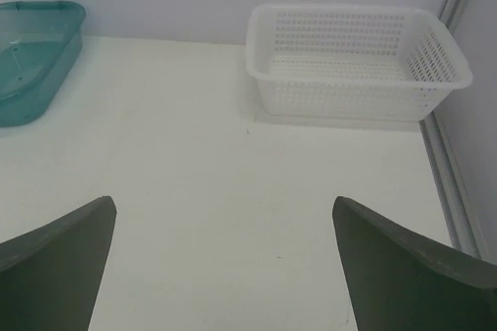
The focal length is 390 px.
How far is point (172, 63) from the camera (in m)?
0.835
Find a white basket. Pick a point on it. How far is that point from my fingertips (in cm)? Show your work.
Where the fingertips would meet: at (224, 202), depth ~ 14.9 cm
White basket: at (344, 62), depth ~ 82.8 cm
Ahead = object depth - fingertip depth = 82.8 - 14.9 = 67.9 cm
Right of the fingertips ~ 25.2 cm
Down from the fingertips ~ -22.1 cm
Distance = sqrt(ahead**2 + right**2 + down**2) = sqrt(67.9**2 + 25.2**2 + (-22.1)**2) = 75.7 cm
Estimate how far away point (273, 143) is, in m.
0.653
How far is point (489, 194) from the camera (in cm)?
56.4
